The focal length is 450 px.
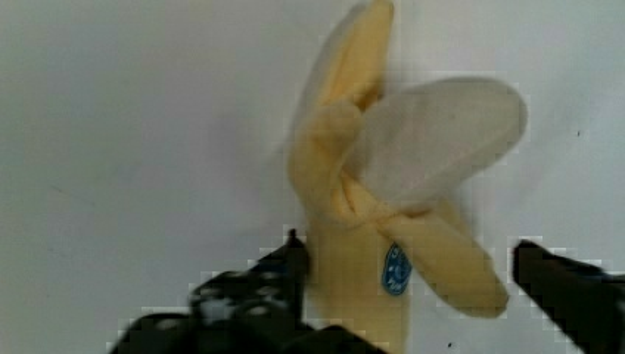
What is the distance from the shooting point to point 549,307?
14.5 cm

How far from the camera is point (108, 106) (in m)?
0.178

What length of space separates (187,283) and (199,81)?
7.8 cm

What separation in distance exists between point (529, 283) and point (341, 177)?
75 millimetres

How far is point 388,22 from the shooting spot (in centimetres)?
17.2

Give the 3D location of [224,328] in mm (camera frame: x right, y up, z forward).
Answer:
(-22, -36, 104)

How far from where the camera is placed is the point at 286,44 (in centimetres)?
17.5

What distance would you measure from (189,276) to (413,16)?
131mm

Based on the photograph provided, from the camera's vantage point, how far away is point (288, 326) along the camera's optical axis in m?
0.098

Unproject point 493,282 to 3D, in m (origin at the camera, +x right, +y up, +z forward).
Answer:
(0.063, -0.040, 0.164)

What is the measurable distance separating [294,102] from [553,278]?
107 millimetres

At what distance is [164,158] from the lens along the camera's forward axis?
0.581 ft

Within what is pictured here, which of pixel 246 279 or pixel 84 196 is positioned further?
pixel 84 196

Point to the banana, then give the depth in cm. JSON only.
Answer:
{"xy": [347, 170], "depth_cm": 16.5}

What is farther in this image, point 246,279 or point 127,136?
point 127,136

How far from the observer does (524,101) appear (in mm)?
167

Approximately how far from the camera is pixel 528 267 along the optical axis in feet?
0.521
